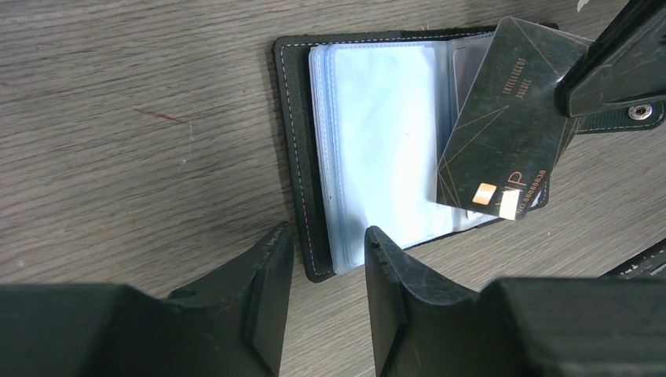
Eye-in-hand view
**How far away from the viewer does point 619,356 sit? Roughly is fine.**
3 centimeters

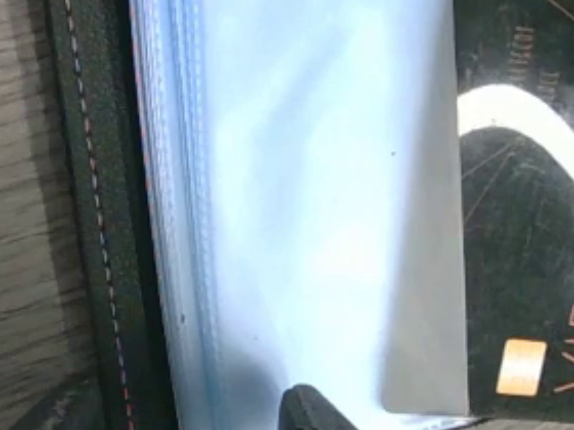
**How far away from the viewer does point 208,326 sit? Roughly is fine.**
14 centimeters

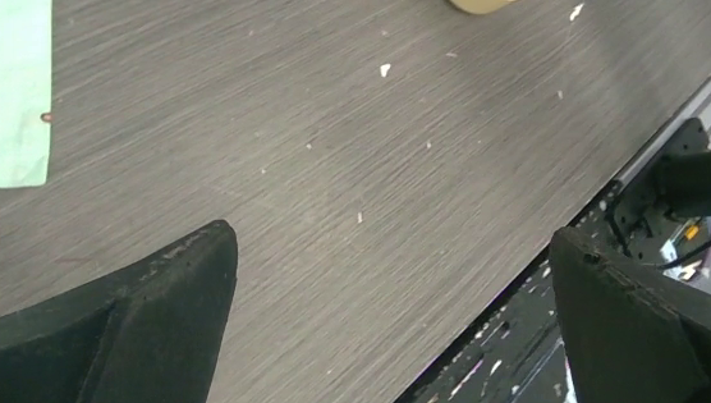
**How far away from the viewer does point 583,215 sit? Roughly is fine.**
48 centimeters

